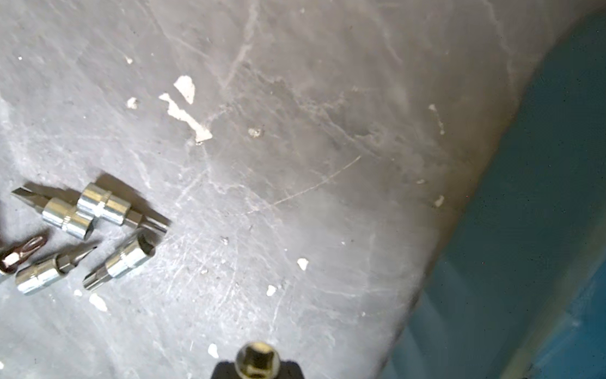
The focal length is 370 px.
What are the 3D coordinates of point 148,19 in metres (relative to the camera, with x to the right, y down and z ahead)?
(-0.056, -0.058, 0.125)

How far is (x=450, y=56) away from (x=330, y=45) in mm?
44

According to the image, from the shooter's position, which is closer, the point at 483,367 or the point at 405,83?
the point at 483,367

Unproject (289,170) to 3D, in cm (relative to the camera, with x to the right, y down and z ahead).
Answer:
(-0.6, -0.7, 14.7)

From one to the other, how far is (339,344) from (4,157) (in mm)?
159

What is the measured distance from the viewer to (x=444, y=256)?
153 millimetres

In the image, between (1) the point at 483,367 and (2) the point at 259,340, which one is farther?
(2) the point at 259,340

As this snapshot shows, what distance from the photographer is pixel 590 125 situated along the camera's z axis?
0.104 meters

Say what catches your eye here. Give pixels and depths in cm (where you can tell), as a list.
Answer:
- desktop [111,12]: 12.2 cm
- storage box [565,240]

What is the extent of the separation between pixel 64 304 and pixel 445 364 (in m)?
0.150

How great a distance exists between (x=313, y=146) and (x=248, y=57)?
0.040 metres

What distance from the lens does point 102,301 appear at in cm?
15.3

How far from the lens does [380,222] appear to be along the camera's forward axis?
0.158 meters

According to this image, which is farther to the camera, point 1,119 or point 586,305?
point 586,305

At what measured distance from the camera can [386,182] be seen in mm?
153

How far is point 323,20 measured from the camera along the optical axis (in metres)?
0.133

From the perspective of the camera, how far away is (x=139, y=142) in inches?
5.36

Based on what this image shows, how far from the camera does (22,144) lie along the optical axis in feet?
0.427
